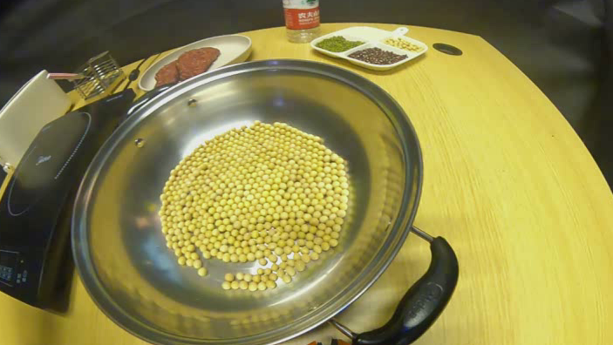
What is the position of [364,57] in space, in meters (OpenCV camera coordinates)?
(0.084, -0.211, 0.401)

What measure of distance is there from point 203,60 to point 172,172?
1.007ft

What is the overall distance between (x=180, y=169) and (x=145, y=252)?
0.100 metres

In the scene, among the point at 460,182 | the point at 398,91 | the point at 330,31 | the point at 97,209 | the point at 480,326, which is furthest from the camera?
the point at 330,31

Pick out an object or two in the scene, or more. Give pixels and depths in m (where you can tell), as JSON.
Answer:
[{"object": "induction cooktop", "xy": [34, 207]}, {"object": "pot", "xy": [248, 203], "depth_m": 0.227}, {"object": "wooden table", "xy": [531, 199], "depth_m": 0.216}]

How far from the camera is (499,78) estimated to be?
37.2cm

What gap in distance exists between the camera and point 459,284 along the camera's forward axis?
174mm

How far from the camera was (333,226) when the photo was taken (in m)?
0.202

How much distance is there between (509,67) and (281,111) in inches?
18.24

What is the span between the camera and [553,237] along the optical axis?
0.184m

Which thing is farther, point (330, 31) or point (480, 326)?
point (330, 31)

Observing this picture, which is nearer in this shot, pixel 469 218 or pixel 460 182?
pixel 469 218

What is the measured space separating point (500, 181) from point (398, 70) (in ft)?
0.816

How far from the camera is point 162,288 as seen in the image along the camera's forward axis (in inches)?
6.76

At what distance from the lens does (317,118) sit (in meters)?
0.263

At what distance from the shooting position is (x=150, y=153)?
26.0 centimetres

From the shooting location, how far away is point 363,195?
0.677 ft

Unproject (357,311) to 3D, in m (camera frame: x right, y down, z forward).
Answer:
(0.036, 0.108, 0.169)
